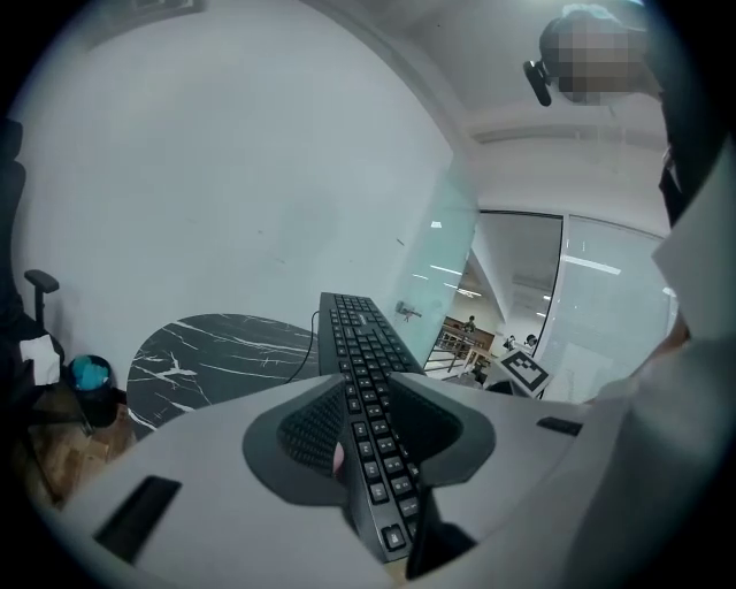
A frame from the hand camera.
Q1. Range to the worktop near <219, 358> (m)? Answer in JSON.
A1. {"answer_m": 0.36}

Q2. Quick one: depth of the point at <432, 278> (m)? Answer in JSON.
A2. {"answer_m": 1.44}

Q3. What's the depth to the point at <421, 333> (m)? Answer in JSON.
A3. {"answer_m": 1.53}

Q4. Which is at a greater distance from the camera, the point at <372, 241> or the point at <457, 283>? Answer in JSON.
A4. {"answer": "point at <457, 283>"}

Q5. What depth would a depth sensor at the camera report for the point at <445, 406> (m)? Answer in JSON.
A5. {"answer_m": 0.07}

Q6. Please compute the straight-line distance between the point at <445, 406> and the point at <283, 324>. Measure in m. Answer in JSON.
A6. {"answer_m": 0.85}

